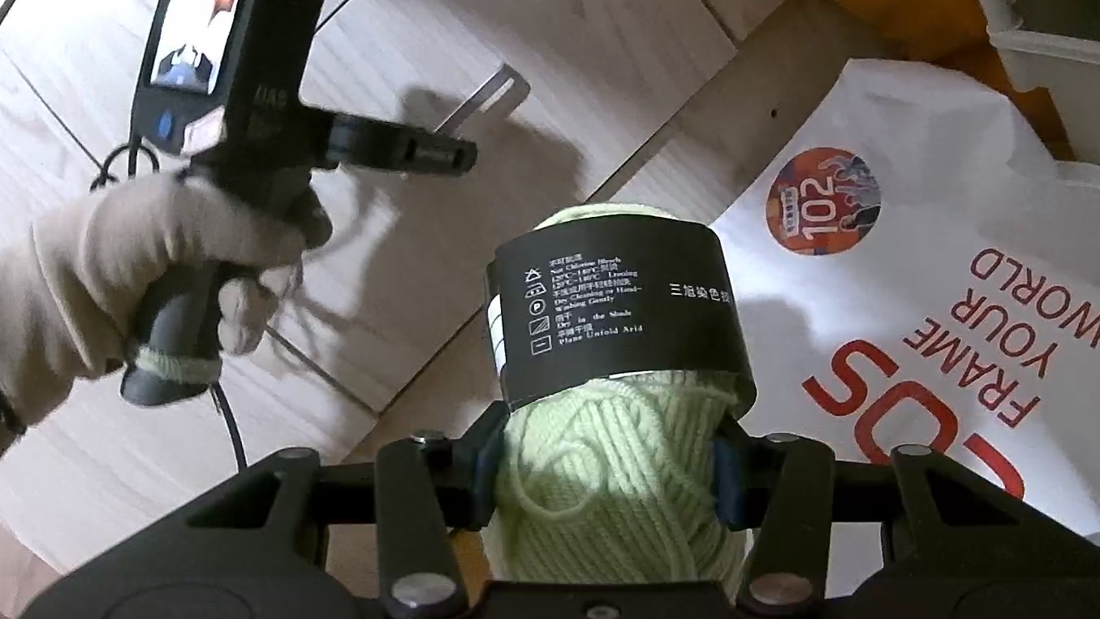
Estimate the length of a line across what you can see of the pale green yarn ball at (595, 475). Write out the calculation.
True size ≈ 3.8 cm
Edge pixels: (499, 473), (711, 479)
Size in the image = √((711 − 499)² + (479 − 473)²) = 212 px
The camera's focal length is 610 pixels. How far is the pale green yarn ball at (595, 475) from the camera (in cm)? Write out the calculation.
Distance = focal length × true size / size in the image = 610 × 3.8 / 212 = 10.9 cm
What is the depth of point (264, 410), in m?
0.358
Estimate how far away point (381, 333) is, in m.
0.376
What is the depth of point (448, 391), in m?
0.378
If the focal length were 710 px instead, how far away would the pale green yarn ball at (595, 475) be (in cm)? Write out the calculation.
Distance = focal length × true size / size in the image = 710 × 3.8 / 212 = 12.7 cm
